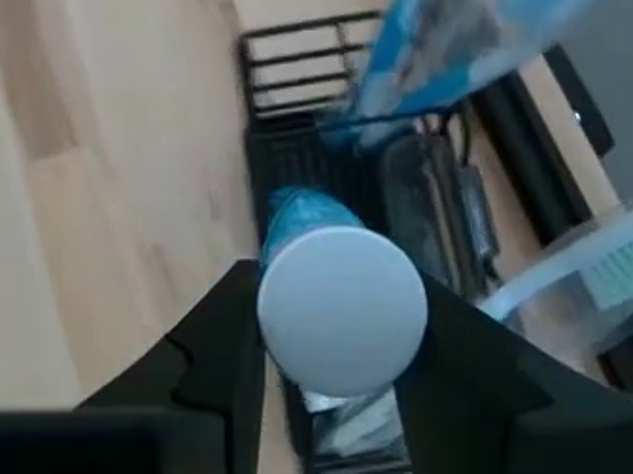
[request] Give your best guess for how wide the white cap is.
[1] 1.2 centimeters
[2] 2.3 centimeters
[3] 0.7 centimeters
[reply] 2
